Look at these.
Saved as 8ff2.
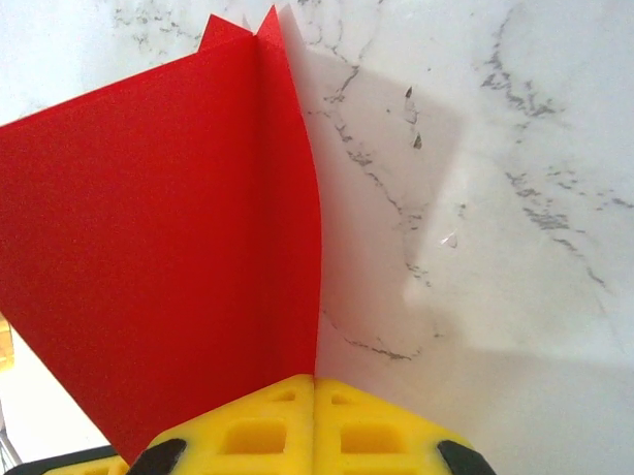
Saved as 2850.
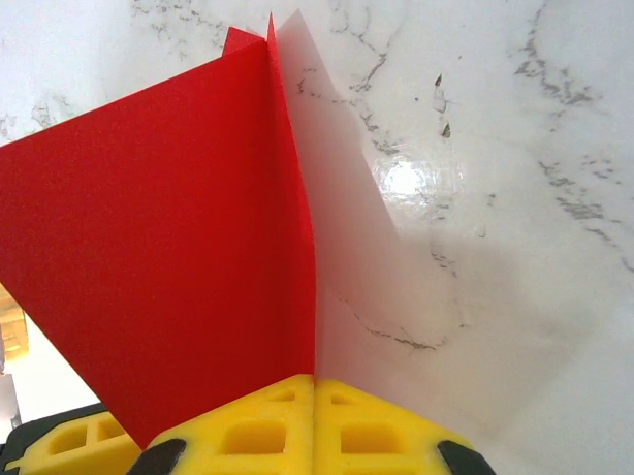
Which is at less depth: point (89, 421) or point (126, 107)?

Point (126, 107)

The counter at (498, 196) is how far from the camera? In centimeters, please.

7.9 centimeters

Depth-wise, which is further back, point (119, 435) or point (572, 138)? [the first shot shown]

Point (119, 435)

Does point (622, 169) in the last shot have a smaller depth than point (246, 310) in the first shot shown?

Yes

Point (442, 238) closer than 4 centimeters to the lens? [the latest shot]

No

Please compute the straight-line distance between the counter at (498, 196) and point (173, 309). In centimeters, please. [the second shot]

7.8 centimeters

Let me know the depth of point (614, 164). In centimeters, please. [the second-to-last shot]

6.3 centimeters

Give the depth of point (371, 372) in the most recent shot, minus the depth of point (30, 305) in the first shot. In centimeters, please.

3.3 centimeters

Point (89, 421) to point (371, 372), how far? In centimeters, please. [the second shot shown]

9.4 centimeters

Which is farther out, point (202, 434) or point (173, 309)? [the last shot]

Point (173, 309)

